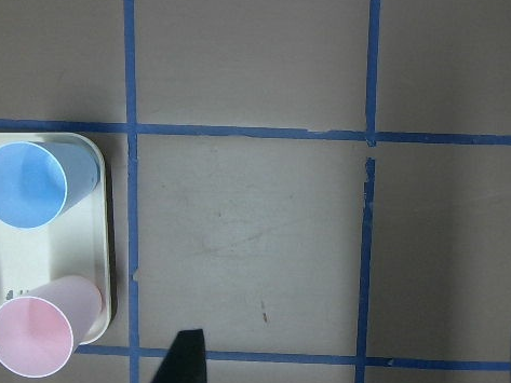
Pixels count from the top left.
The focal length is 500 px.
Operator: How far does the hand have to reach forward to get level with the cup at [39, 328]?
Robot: about 29.9 cm
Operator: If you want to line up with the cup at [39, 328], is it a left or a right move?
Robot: left
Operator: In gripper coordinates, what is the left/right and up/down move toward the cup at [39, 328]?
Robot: left: 27.9 cm; down: 13.9 cm
